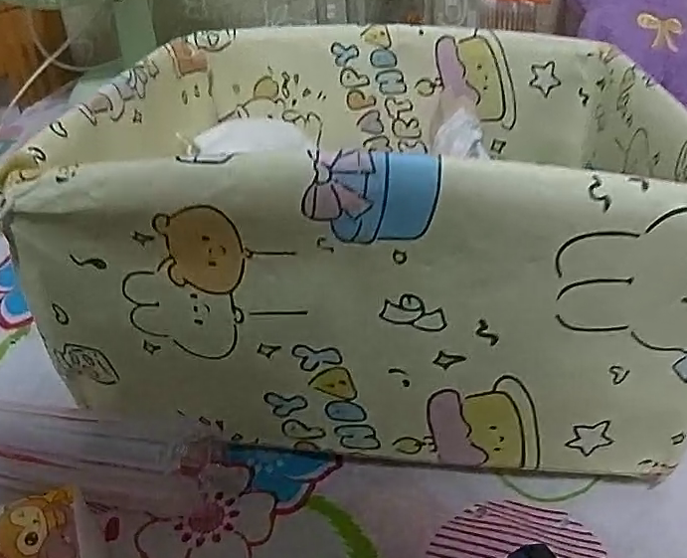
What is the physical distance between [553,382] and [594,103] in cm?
15.2

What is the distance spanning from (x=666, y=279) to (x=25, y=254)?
0.154 metres

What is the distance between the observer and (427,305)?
14.1cm

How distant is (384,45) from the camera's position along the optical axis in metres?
0.249

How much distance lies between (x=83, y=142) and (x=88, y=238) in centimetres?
5.7

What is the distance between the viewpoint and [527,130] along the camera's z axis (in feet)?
0.836

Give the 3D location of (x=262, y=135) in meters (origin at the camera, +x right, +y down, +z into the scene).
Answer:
(-0.031, -0.059, 0.246)

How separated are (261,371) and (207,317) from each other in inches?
0.84

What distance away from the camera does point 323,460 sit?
0.598 ft

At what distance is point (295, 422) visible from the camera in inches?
6.66

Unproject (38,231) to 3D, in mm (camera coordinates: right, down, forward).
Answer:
(-73, -13, 136)

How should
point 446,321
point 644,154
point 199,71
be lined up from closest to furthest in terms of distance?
point 446,321, point 644,154, point 199,71

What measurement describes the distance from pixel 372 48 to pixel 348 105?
0.028 meters

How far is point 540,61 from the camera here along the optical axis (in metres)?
0.242

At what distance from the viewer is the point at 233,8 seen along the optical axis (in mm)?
619

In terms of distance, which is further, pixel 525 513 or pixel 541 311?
pixel 525 513

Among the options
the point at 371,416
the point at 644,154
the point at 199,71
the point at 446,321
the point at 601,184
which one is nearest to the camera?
the point at 601,184

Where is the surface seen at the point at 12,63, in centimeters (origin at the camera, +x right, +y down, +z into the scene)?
(-37.8, -27.3, 62.4)

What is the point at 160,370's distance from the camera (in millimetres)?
159

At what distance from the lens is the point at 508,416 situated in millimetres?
156

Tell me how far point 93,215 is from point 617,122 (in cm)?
18.9

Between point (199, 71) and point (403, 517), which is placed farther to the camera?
point (199, 71)

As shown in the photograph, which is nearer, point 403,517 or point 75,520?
point 75,520
